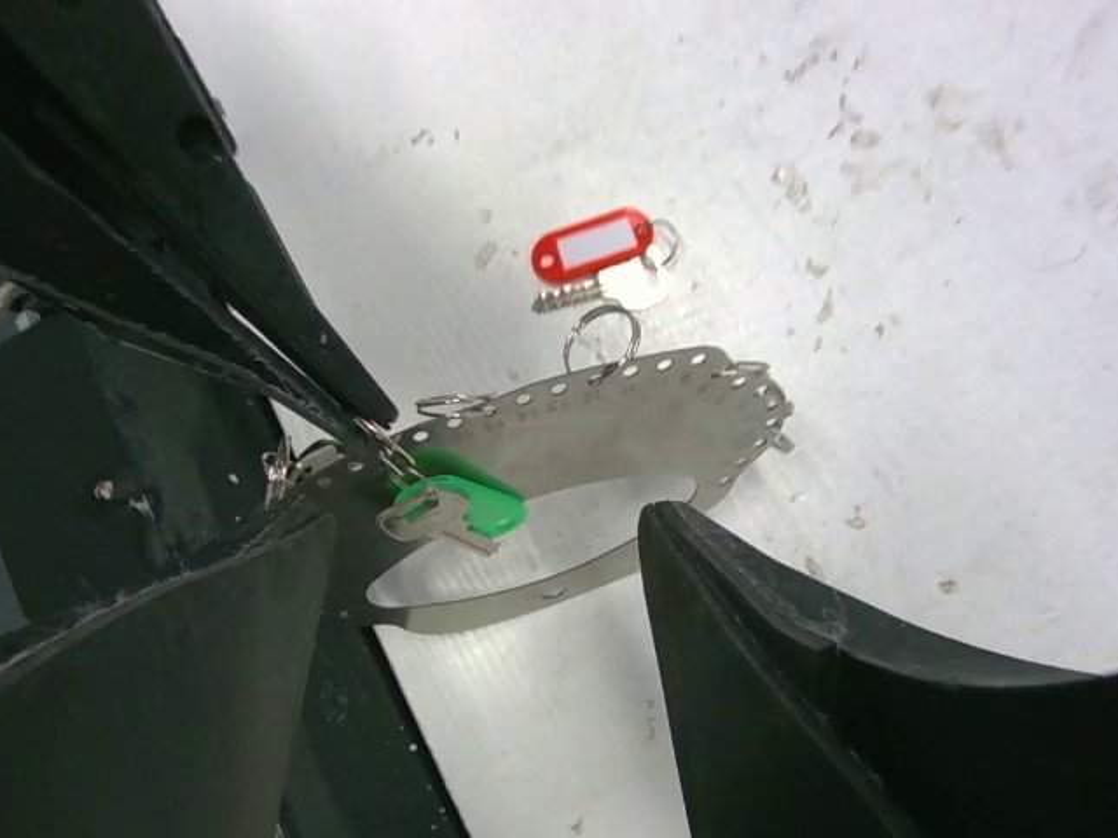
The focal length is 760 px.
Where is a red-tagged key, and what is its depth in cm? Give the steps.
Location: (607, 240)
Endpoints: (533, 266), (650, 226)
Size in pixels = √((650 − 533)² + (266 − 226)²) = 124 px
True size ≈ 4.9 cm
Distance = focal length × true size / size in pixels = 760 × 4.9 / 124 = 30.0 cm
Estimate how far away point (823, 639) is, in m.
0.076
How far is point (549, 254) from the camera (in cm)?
30.6
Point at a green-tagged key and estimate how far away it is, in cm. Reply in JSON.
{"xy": [498, 510], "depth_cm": 22.4}
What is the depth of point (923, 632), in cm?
8.0
